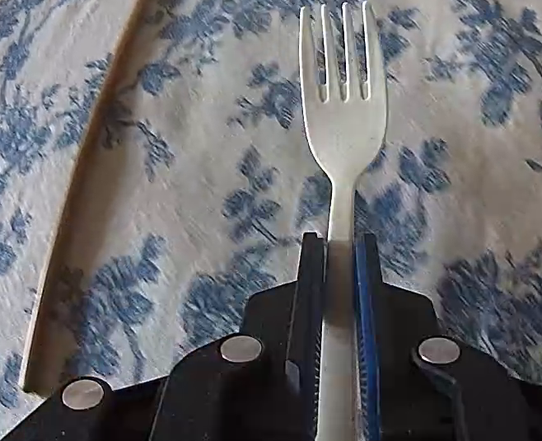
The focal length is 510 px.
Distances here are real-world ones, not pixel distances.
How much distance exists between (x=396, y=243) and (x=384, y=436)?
3.18 inches

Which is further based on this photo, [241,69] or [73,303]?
[241,69]

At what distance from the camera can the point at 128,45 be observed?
0.194m

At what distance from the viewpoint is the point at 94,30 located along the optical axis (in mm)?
202

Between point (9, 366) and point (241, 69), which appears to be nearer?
point (9, 366)

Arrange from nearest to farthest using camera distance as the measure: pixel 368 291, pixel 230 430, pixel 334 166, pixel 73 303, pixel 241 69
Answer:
pixel 230 430
pixel 368 291
pixel 334 166
pixel 73 303
pixel 241 69

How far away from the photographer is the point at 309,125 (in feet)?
0.470

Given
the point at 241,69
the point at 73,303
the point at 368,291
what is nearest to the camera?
the point at 368,291

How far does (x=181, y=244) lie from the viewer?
15.8 cm

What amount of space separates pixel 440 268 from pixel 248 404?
0.082 m

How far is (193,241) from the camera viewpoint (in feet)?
0.519

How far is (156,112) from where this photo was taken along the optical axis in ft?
0.586

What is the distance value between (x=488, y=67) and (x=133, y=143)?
0.129 m

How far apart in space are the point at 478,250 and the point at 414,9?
3.82 inches

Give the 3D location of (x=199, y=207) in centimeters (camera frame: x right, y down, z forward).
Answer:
(-2.3, -0.4, 16.2)

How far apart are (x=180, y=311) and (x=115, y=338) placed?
0.023m

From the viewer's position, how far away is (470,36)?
16.5 cm

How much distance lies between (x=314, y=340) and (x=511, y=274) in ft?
0.252

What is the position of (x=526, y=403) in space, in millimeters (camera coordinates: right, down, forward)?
(40, 32, 72)

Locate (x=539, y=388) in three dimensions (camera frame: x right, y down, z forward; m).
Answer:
(0.043, 0.030, 0.074)

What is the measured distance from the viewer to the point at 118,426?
0.076 meters

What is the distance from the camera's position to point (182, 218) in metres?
0.162

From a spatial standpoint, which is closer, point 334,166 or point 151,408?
point 151,408
